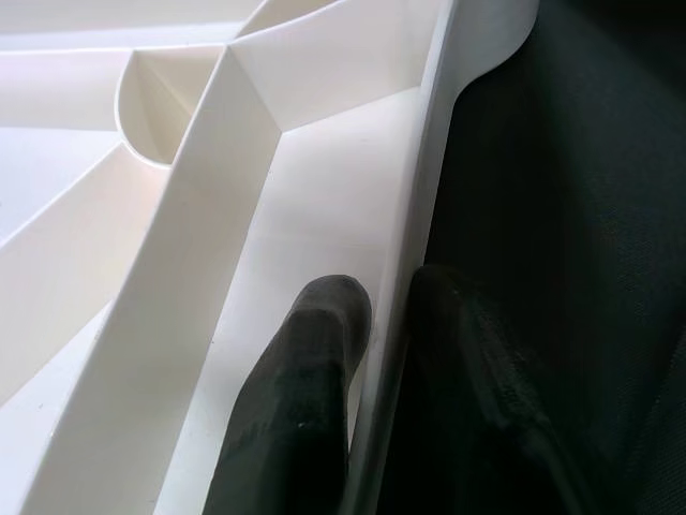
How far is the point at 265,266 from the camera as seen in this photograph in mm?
142

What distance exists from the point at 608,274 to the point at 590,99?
64 millimetres

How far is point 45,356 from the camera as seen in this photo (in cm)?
14.3

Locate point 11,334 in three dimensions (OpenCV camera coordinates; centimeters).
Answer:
(-10.4, 2.4, 13.5)

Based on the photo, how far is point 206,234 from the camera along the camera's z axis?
0.129 meters

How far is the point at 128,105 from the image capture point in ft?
0.493

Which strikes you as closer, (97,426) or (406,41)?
(97,426)

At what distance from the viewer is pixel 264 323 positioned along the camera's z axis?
0.134 m

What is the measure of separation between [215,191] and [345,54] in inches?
2.41

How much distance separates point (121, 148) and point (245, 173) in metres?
0.045

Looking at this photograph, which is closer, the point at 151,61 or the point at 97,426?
the point at 97,426

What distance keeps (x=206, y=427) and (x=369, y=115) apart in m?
0.115

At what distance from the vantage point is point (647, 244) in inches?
4.50

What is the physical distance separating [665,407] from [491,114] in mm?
104

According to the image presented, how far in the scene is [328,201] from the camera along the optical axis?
147mm

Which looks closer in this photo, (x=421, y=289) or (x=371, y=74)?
(x=421, y=289)

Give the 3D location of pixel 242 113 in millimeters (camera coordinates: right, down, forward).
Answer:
(-35, -48, 147)

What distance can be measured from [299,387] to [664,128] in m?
0.135

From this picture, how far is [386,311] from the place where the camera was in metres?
0.085

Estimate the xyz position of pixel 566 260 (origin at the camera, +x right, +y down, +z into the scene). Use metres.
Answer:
(0.060, 0.001, 0.119)

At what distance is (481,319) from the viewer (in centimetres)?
6.9
